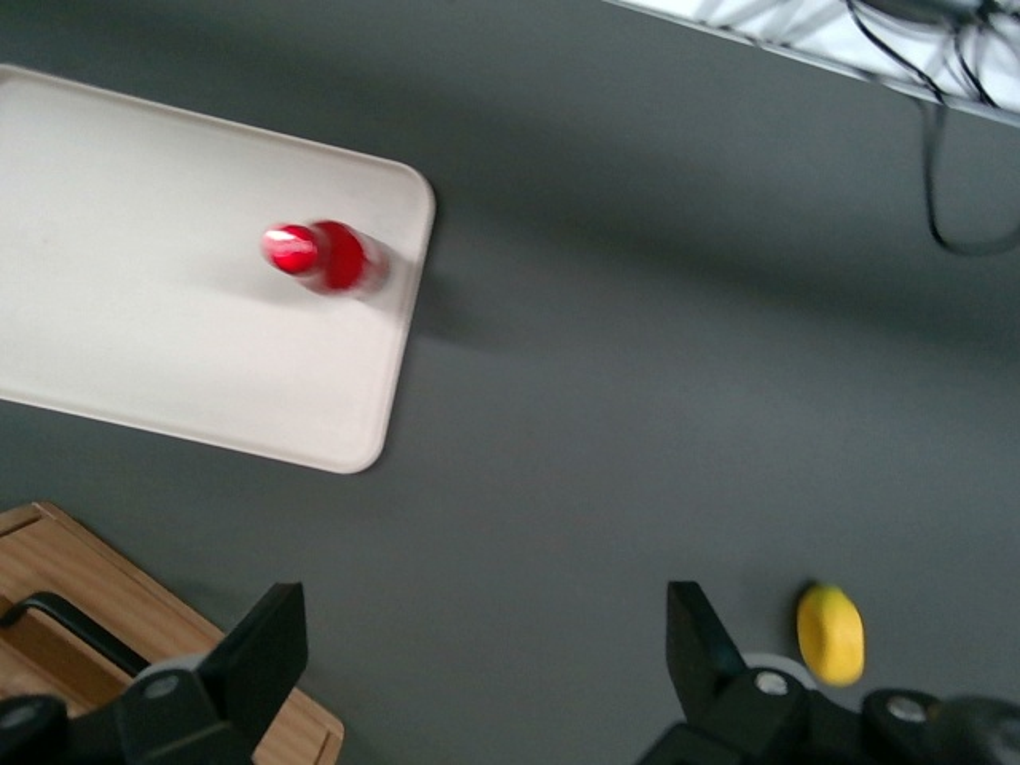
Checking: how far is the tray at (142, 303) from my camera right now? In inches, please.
20.3 in

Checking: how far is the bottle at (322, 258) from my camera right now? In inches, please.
14.2 in

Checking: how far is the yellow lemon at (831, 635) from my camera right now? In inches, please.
20.8 in

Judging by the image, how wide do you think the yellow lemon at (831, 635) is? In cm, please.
5.8 cm

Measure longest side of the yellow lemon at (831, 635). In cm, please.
8.6 cm

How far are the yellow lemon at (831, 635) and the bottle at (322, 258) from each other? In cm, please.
51.3 cm

